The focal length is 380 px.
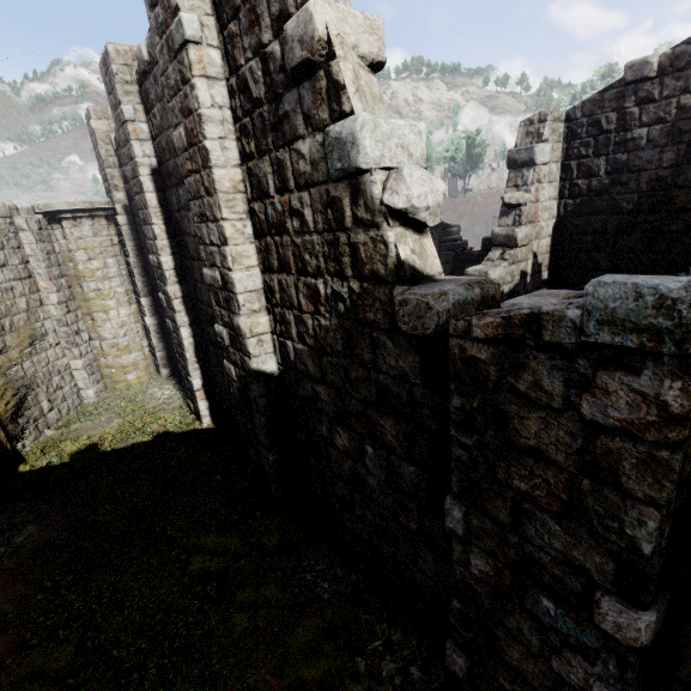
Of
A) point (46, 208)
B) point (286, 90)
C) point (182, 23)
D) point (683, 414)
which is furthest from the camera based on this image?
point (46, 208)

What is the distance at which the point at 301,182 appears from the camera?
4.21 metres

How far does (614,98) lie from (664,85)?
0.95 meters

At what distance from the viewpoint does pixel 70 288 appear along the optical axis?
490 inches

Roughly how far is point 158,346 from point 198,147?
33.0ft

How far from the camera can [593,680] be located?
233cm

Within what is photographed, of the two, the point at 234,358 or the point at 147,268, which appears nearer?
the point at 234,358

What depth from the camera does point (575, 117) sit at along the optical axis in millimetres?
10022

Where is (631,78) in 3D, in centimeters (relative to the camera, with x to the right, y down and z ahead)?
(657, -612, 890)

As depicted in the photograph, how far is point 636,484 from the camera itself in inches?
74.1

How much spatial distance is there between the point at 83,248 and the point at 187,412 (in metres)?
6.32

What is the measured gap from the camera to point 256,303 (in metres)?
5.70

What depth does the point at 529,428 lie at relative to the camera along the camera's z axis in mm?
2285

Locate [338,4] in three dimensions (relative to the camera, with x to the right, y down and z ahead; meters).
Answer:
(-0.06, -2.91, 3.34)

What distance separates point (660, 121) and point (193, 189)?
10219mm

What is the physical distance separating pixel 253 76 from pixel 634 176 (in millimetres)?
9514

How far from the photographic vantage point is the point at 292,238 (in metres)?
4.66

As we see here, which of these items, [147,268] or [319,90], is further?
[147,268]

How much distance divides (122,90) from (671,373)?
9.92 metres

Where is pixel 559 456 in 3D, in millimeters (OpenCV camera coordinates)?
(1228, 640, 2176)

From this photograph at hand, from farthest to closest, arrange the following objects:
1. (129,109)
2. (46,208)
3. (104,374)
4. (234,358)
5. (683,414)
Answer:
(104,374), (46,208), (129,109), (234,358), (683,414)

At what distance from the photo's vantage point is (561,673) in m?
2.58

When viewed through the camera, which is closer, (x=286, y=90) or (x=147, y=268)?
(x=286, y=90)
